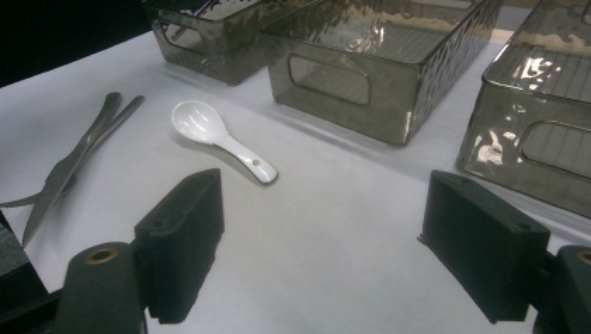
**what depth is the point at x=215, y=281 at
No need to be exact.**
Looks like 8 inches.

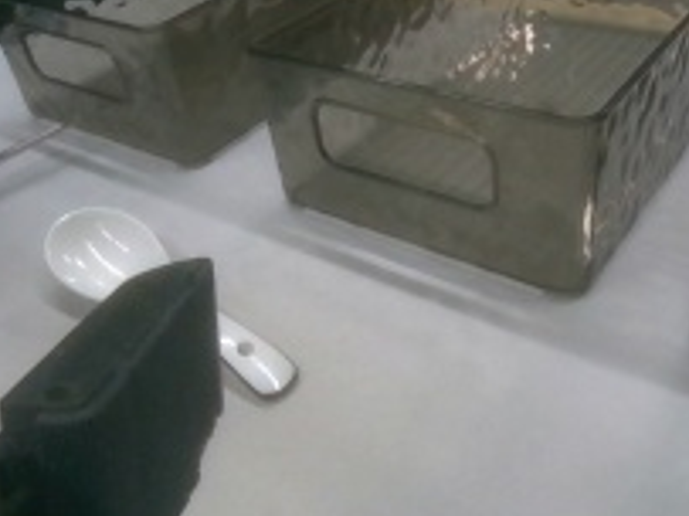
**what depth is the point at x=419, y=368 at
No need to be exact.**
Looks like 10 inches.

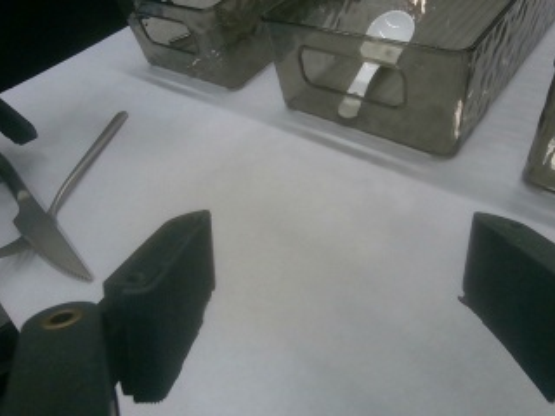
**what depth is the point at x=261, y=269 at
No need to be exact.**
Looks like 9 inches.

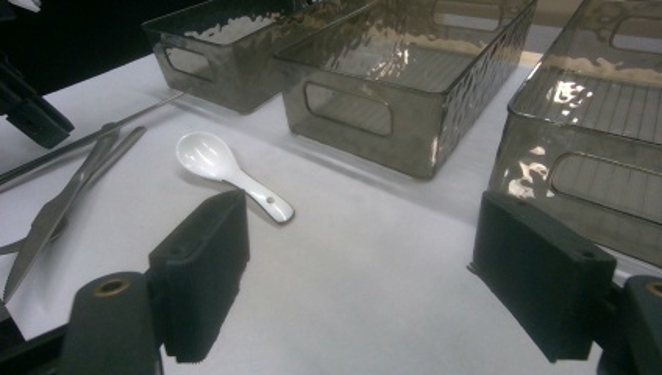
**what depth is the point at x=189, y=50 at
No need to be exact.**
Looks like 14 inches.

